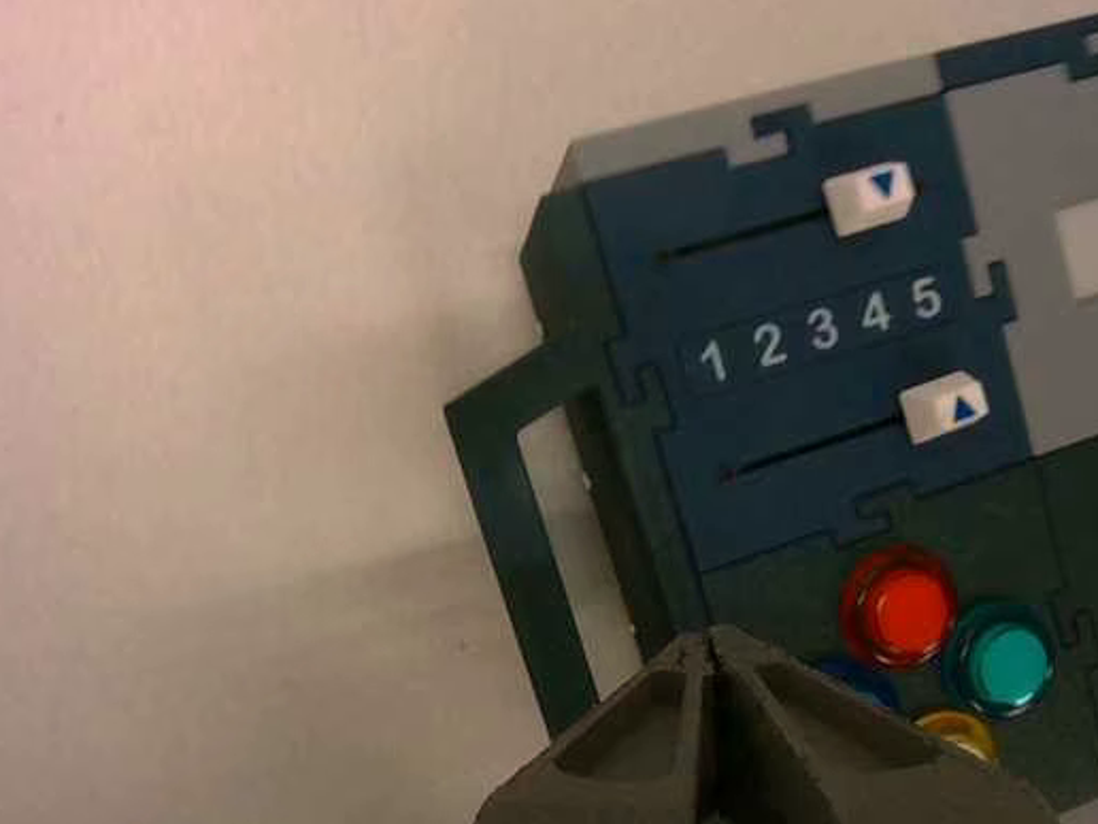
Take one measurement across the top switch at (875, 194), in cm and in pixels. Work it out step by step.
True size ≈ 2.3 cm
Opposite edges: (828, 210), (913, 183)
Size in the image = √((913 - 828)² + (210 - 183)²) = 89 px
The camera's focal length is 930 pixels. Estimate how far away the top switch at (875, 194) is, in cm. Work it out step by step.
Distance = focal length · true size / size in the image = 930 · 2.3 / 89 = 24.0 cm
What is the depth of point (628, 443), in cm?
23.2
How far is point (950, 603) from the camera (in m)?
0.245
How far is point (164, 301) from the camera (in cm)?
26.3
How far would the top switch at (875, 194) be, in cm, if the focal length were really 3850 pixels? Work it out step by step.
Distance = focal length · true size / size in the image = 3850 · 2.3 / 89 = 99.5 cm
